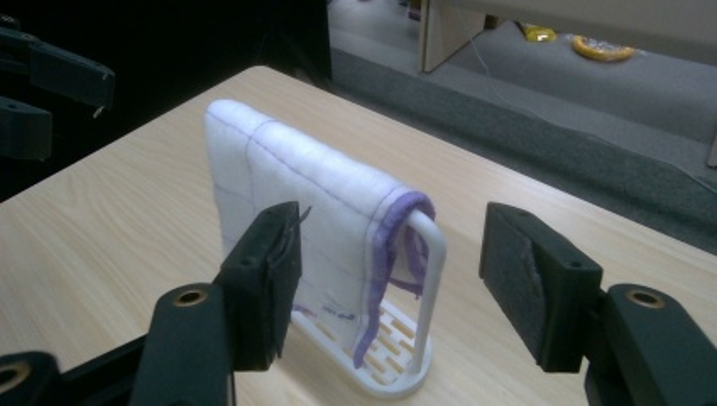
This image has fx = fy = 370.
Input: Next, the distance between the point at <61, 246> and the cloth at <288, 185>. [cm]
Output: 37.3 centimeters
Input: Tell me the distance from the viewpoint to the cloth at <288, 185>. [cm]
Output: 18.0 centimeters
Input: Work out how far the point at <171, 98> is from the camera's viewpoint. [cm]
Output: 123.9 centimeters
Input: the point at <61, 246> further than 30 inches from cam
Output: No
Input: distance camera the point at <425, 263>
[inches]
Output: 6.9 inches
